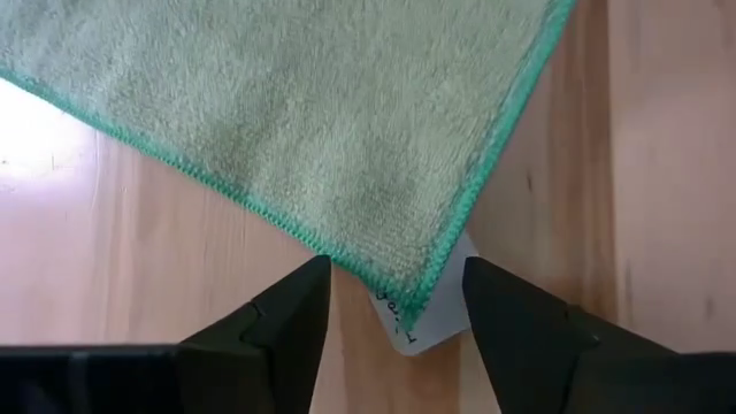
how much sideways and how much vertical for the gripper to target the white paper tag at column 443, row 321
1.2 centimeters to the right, 1.5 centimeters down
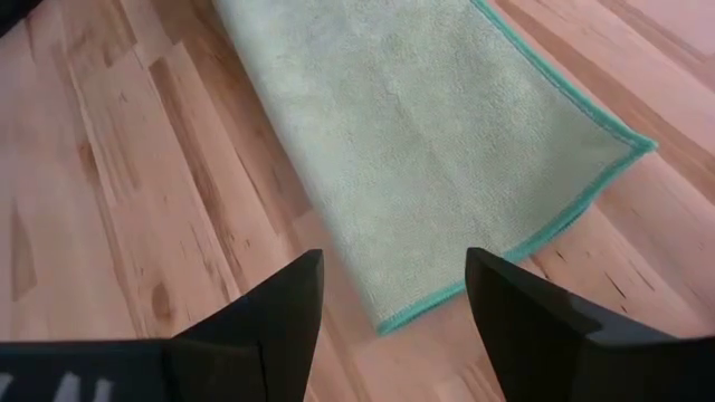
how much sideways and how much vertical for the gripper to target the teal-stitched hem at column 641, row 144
13.1 centimeters to the right, 1.9 centimeters up
